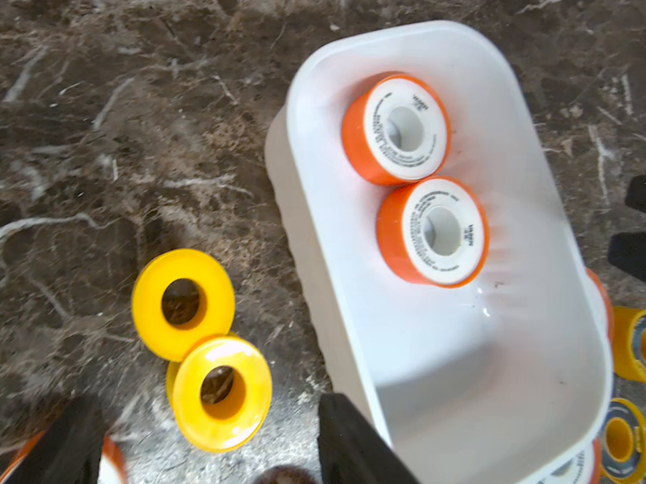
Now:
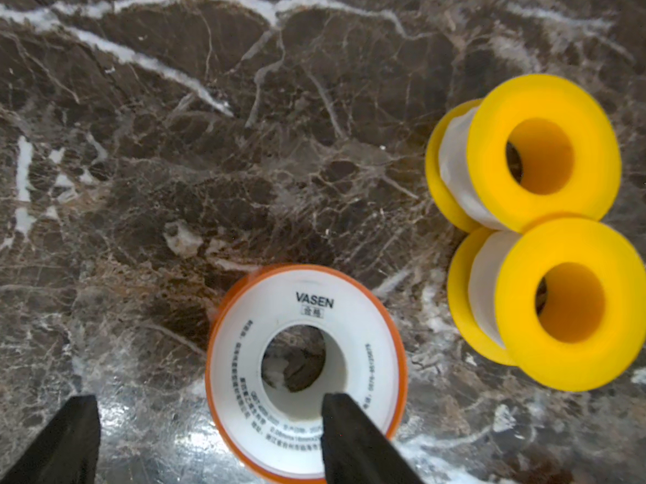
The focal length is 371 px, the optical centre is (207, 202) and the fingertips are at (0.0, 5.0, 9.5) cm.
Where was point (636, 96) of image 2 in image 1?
[260, 218]
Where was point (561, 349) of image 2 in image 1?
[221, 424]
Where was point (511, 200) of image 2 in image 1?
[170, 341]
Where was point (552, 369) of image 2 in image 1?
[218, 441]
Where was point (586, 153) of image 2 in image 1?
[213, 294]
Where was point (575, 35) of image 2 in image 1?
[213, 190]
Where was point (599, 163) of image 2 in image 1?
[221, 298]
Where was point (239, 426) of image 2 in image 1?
out of view
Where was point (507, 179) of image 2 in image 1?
[165, 327]
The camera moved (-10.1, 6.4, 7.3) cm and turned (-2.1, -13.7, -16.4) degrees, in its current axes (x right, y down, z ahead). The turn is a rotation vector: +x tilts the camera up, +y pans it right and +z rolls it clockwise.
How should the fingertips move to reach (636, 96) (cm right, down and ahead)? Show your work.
Same point in image 1: (260, 218)
Lens distortion: small
Without the rotation = (260, 218) rotated by (2.1, 13.7, 16.4) degrees = (349, 233)
Shift in x = 349 - 636 = -287 px
Pixels from centre = 349 - 207 = 142 px
Depth = (focal length * move right - pixels from centre * move ahead) / shift = (371 * (-10.1) - 142 * 7.3) / (-287) = (-3747.1 - 1036.6) / (-287) = -4783.7 / (-287) = 16.7 cm
Right of the camera ≈ 19.4 cm
Down from the camera ≈ -4.5 cm
From the fingertips = (right, down, depth) - fingertips = (19.4, -4.5, 16.7) - (0.0, 5.0, 9.5) = (19.4, -9.5, 7.2) cm
If I closed now, would that point be between the fingertips? no
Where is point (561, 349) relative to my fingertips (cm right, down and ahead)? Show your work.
Same point in image 1: (221, 424)
Lens distortion: small
Without the rotation = (221, 424) rotated by (2.1, 13.7, 16.4) degrees = (247, 417)
Shift in x = 247 - 561 = -314 px
Pixels from centre = 247 - 207 = 40 px
Depth = (focal length * move right - pixels from centre * move ahead) / shift = (371 * (-10.1) - 40 * 7.3) / (-314) = (-3747.1 - 292) / (-314) = -4039.1 / (-314) = 12.9 cm
Right of the camera ≈ 12.3 cm
Down from the camera ≈ 4.8 cm
From the fingertips = (right, down, depth) - fingertips = (12.3, 4.8, 12.9) - (0.0, 5.0, 9.5) = (12.3, -0.2, 3.4) cm
If I closed now, would that point be between the fingertips? no
